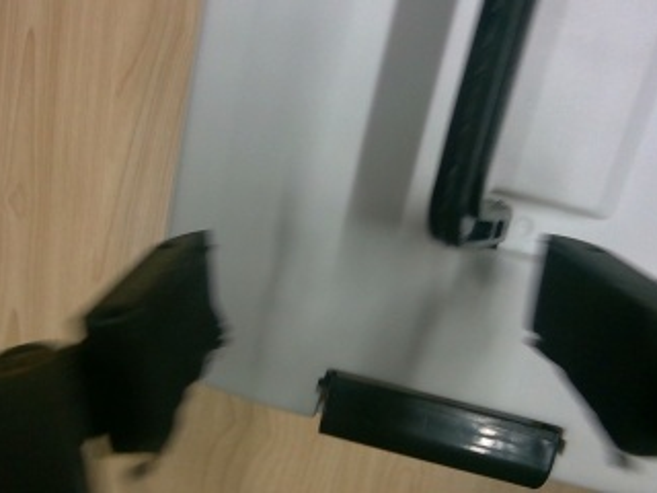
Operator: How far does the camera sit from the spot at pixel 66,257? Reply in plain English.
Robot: The camera sees the spot at pixel 66,257 at a depth of 289 mm.
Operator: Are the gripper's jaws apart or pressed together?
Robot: Apart
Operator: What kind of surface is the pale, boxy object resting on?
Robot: A light wood-grain surface
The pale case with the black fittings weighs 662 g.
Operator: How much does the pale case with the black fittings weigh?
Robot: The pale case weighs 662 g.
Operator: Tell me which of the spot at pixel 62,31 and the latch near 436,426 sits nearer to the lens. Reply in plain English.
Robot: Between the spot at pixel 62,31 and the latch near 436,426, the one closer to the camera is the latch near 436,426.
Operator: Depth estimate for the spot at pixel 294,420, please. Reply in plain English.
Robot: The estimated depth of the spot at pixel 294,420 from the camera is 295 mm.
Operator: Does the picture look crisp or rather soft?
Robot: Rather soft and blurry
